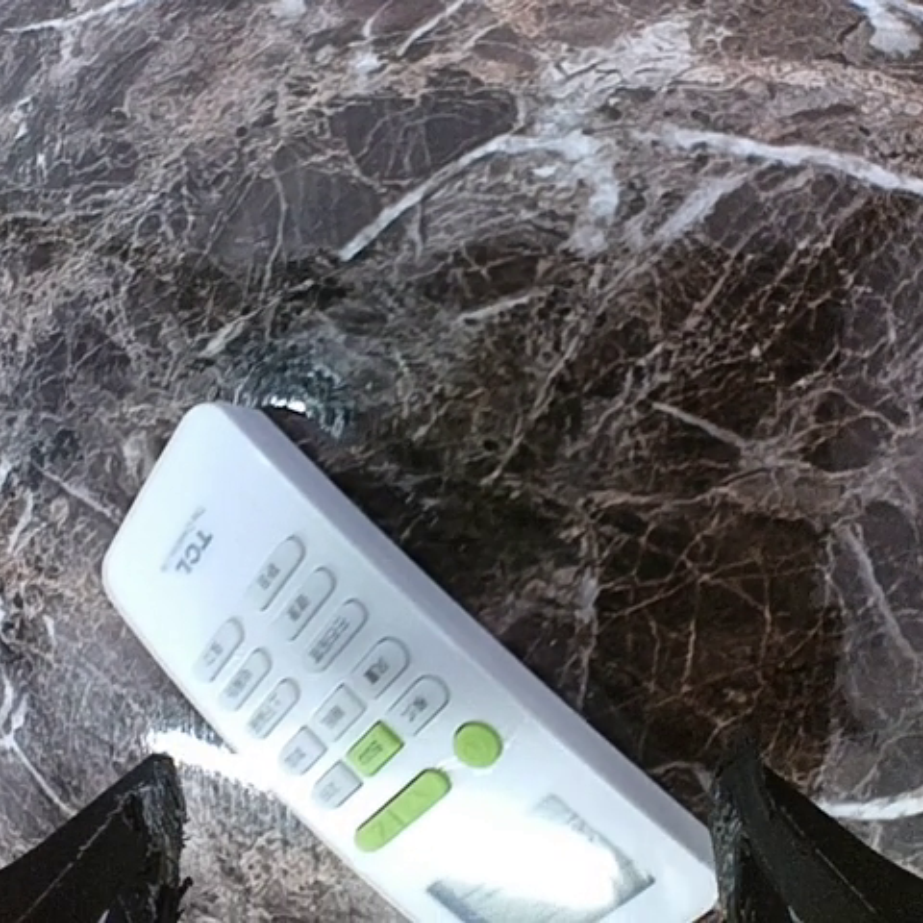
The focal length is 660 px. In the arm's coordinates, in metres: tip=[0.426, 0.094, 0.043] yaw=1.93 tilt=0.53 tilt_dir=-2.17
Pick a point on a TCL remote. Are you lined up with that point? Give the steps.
TCL remote: at (366, 712)
Where the gripper would land: (471, 760)
Gap right in the image ≈ -0.020 m
Gap up in the image ≈ 0.006 m
Image right, in the arm's axes = (cos(yaw), sin(yaw)) = (cos(1.93), sin(1.93)) = (-0.352, 0.936)
Image up, in the arm's axes = (-sin(yaw), cos(yaw)) = (-0.936, -0.352)
Move = gap right × image right + gap up × image up = -0.020 × (-0.352, 0.936) + 0.006 × (-0.936, -0.352) = (0.001, -0.021) m
Target = tip + move = (0.426, 0.094) + (0.001, -0.021) = (0.427, 0.073) m
Length of the move = √(0.001² + (-0.021)²) = 0.021 m
Lined up (within 0.02 m)? 0.021 ≥ 0.02, so no
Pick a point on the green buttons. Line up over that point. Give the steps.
Green buttons: at (404, 808)
Where the gripper would land: (471, 760)
Gap right in the image ≈ -0.013 m
Gap up in the image ≈ -0.012 m
Image right, in the arm's axes = (cos(yaw), sin(yaw)) = (cos(1.93), sin(1.93)) = (-0.352, 0.936)
Image up, in the arm's axes = (-sin(yaw), cos(yaw)) = (-0.936, -0.352)
Move = gap right × image right + gap up × image up = -0.013 × (-0.352, 0.936) + (-0.012) × (-0.936, -0.352) = (0.016, -0.008) m
Target = tip + move = (0.426, 0.094) + (0.016, -0.008) = (0.442, 0.086) m
Length of the move = √(0.016² + (-0.008)²) = 0.018 m
Already lined up (within 0.02 m)? 0.018 < 0.02, so yes
